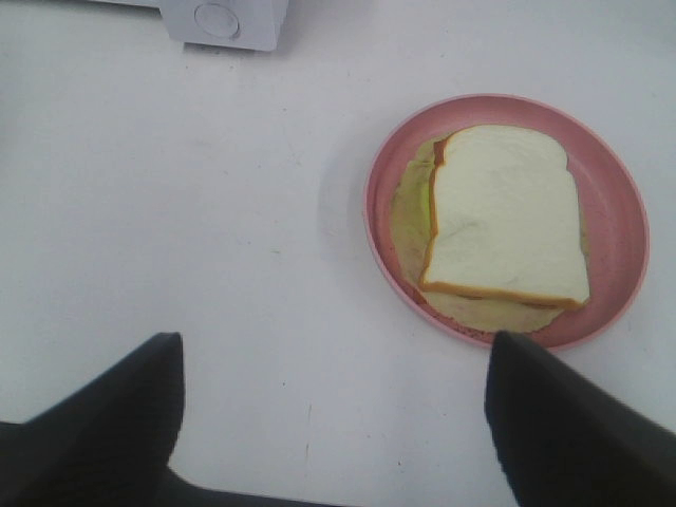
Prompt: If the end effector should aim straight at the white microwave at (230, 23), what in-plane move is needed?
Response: 8.0 centimeters left, 7.8 centimeters up

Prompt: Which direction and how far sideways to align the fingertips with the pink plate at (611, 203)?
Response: 22.1 centimeters right

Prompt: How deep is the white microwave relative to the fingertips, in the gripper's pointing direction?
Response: approximately 36.7 centimeters

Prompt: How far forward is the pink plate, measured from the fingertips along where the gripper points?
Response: approximately 29.4 centimeters

